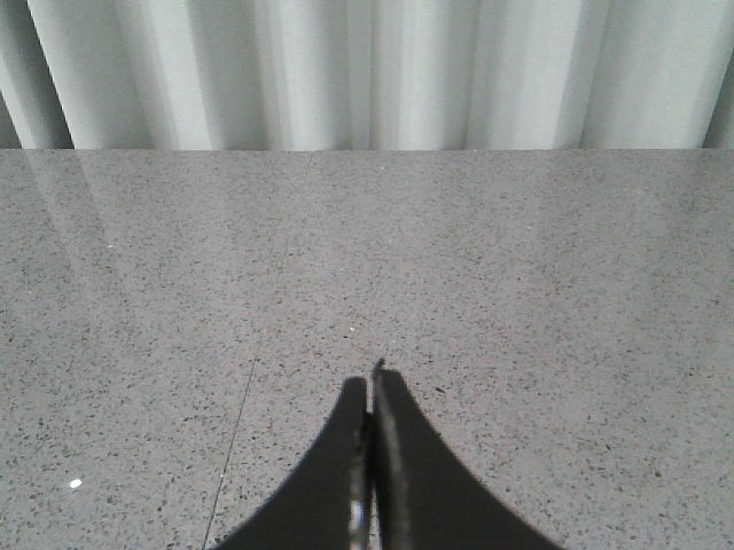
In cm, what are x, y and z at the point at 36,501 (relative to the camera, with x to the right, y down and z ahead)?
(-17.4, 12.7, 30.2)

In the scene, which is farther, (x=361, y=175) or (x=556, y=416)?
(x=361, y=175)

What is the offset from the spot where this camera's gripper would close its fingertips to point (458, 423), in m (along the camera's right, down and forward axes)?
(0.054, 0.065, 0.222)

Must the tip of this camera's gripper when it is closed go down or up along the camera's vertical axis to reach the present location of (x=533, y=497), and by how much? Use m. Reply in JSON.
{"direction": "down", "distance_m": 0.093}

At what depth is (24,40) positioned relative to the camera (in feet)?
2.02

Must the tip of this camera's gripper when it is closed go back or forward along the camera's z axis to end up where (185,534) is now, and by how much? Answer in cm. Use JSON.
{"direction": "forward", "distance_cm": 17.0}

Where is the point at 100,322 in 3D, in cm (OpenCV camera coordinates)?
(-19.3, 4.5, 41.8)

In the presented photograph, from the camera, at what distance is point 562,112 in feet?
2.08

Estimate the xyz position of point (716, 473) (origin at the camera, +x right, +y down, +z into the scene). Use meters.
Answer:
(0.192, 0.116, 0.310)

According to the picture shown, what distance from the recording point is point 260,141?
0.69 meters

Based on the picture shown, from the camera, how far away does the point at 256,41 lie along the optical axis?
2.048ft

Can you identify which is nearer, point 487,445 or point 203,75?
point 487,445

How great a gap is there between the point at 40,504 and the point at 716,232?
0.55 m

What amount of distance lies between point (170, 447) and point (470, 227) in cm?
31.5

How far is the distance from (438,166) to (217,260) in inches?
10.66

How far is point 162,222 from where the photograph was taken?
0.53m

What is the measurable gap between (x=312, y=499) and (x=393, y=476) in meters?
0.01

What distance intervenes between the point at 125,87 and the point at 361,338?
1.495 feet

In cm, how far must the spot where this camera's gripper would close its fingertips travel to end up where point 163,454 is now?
25.2

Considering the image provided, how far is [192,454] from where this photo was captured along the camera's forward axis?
32.4cm

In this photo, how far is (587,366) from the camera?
0.38 meters

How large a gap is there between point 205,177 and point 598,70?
0.45 m

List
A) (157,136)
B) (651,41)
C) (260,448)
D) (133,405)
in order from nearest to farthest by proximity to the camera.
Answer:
(260,448), (133,405), (651,41), (157,136)

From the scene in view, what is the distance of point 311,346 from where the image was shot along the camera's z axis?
394 mm

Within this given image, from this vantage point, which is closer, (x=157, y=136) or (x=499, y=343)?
(x=499, y=343)

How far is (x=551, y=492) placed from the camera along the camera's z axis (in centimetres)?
30.2

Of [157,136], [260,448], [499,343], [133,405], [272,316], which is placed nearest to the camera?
[260,448]
